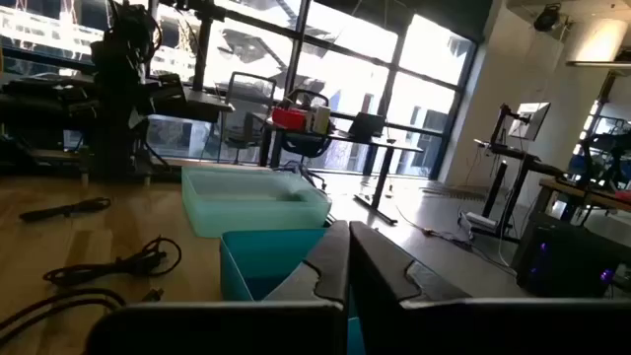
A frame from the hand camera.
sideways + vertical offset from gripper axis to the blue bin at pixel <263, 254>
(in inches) 3.6 in left / 7.8 in down.
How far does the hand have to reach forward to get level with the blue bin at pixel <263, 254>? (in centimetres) 27.8 cm.
